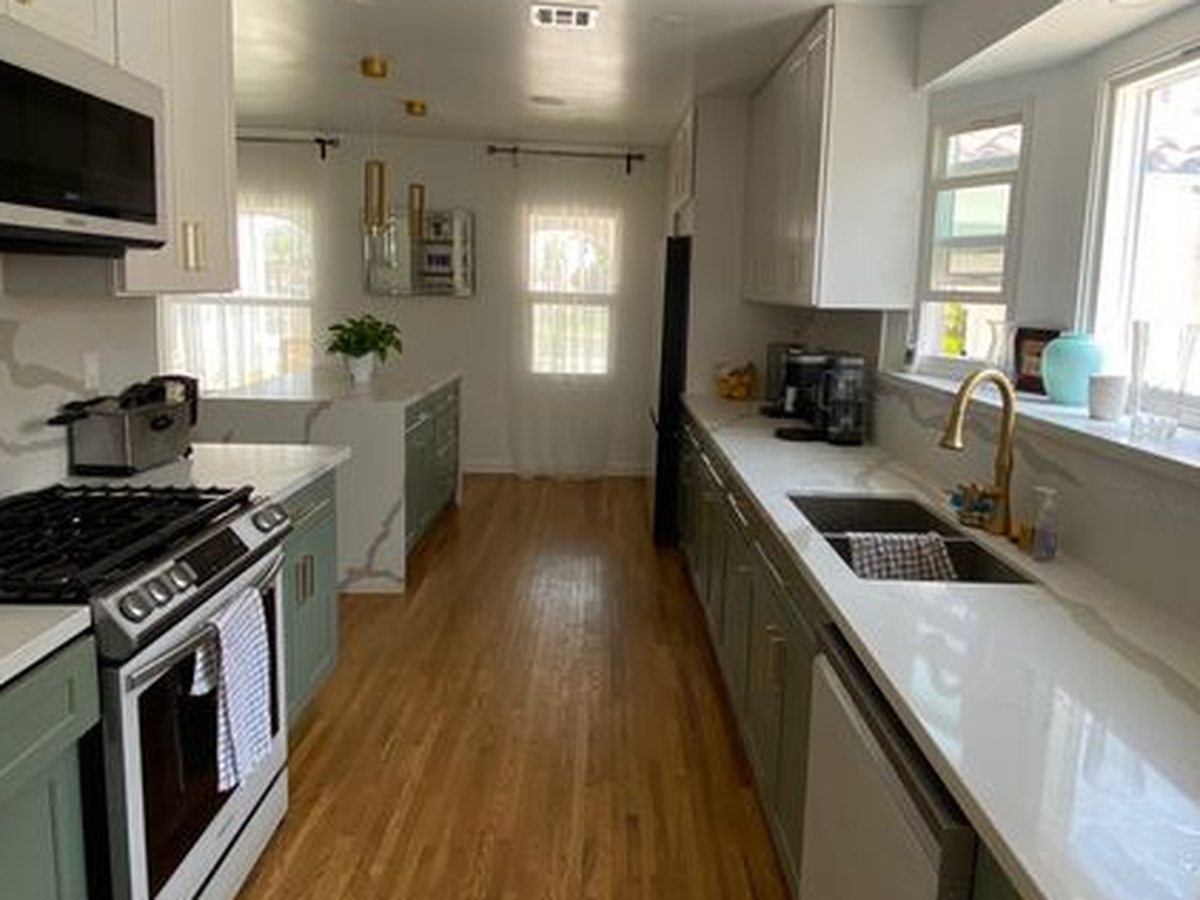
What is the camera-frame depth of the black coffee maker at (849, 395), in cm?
321.5
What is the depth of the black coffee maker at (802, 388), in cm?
349.0
